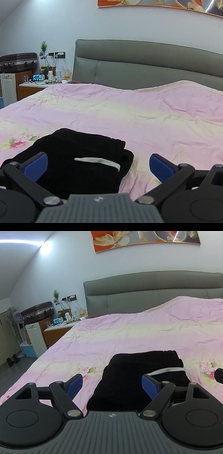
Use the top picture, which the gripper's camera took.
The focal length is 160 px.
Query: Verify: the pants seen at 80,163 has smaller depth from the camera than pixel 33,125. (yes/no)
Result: yes
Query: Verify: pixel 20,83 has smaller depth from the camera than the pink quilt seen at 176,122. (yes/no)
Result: no
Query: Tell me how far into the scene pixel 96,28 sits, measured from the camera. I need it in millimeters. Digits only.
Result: 1727
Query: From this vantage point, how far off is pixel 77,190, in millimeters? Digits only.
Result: 358
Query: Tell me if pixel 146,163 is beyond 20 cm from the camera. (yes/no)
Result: yes
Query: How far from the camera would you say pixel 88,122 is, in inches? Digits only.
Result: 32.1
